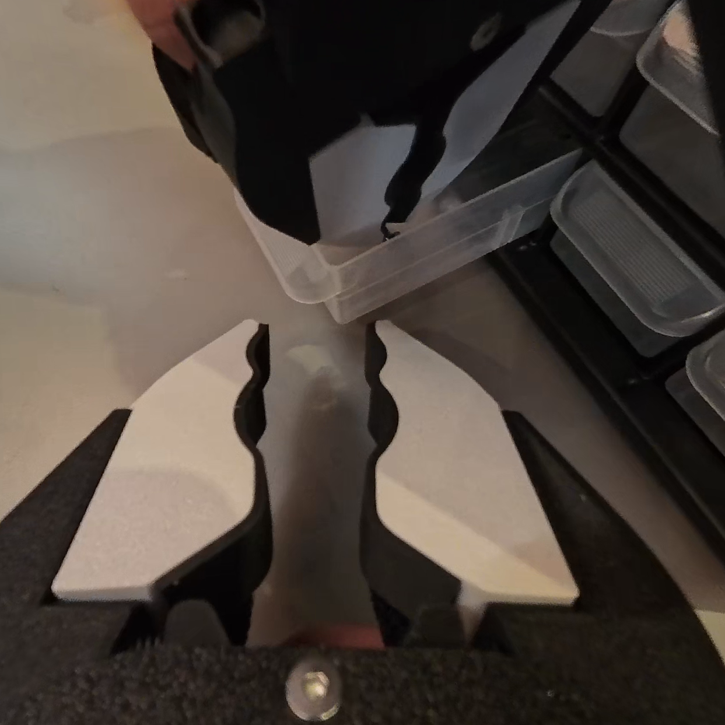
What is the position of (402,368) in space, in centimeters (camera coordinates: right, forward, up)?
(0.8, 10.6, -0.1)

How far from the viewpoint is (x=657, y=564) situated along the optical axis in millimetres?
70

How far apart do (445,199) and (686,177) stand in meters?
0.086

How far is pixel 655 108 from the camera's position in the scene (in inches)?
4.90

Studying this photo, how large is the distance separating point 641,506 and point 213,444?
0.476ft

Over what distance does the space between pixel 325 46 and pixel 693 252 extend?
0.373 ft

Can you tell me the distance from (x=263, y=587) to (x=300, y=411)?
0.192 ft

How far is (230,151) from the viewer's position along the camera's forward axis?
0.239 ft

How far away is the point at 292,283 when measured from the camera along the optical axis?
0.140 m

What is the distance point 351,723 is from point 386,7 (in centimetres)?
8.1

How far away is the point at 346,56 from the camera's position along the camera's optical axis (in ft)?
0.206

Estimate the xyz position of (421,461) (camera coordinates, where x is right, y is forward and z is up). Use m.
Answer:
(0.010, 0.083, -0.017)

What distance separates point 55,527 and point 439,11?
0.301ft

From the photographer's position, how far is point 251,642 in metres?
0.138

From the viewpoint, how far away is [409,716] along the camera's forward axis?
4.8cm

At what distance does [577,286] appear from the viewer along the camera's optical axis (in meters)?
0.176

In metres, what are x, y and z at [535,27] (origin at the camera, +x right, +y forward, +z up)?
(0.032, 0.094, 0.064)

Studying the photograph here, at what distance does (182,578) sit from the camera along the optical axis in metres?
0.062
